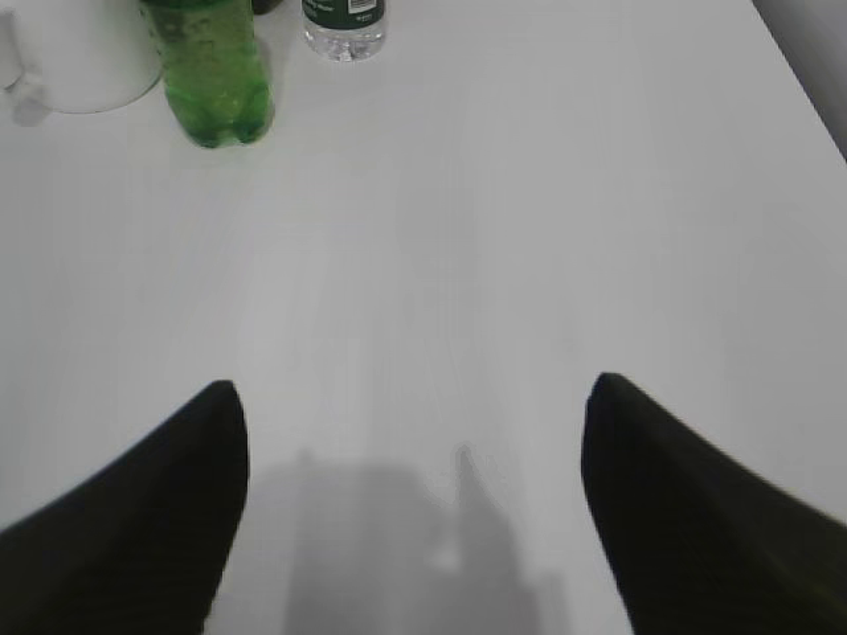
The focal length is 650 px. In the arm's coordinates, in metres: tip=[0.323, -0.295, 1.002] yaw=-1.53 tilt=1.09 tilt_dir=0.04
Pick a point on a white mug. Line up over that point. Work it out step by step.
White mug: pixel (77, 56)
Spot straight below the gripper: (412, 622)
Offset right in the image ≈ -0.189 m
Offset up in the image ≈ 0.282 m
Image right, in the arm's axes = (cos(yaw), sin(yaw)) = (cos(-1.53), sin(-1.53)) = (0.041, -0.999)
Image up, in the arm's axes = (-sin(yaw), cos(yaw)) = (0.999, 0.041)
Move = offset right * image right + offset up * image up = -0.189 * (0.041, -0.999) + 0.282 * (0.999, 0.041) = (0.274, 0.200) m
New position = tip + move = (0.323, -0.295) + (0.274, 0.200) = (0.597, -0.095) m
Length of the move = sqrt(0.274^2 + 0.200^2) = 0.339 m
Already lined up (within 0.02 m)? 0.339 >= 0.02, so no
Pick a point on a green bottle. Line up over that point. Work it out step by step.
Green bottle: pixel (216, 80)
Spot straight below the gripper: (412, 622)
Offset right in the image ≈ -0.106 m
Offset up in the image ≈ 0.256 m
Image right, in the arm's axes = (cos(yaw), sin(yaw)) = (cos(-1.53), sin(-1.53)) = (0.041, -0.999)
Image up, in the arm's axes = (-sin(yaw), cos(yaw)) = (0.999, 0.041)
Move = offset right * image right + offset up * image up = -0.106 * (0.041, -0.999) + 0.256 * (0.999, 0.041) = (0.251, 0.116) m
New position = tip + move = (0.323, -0.295) + (0.251, 0.116) = (0.574, -0.179) m
Length of the move = sqrt(0.251^2 + 0.116^2) = 0.277 m
Already lined up (within 0.02 m)? 0.277 >= 0.02, so no
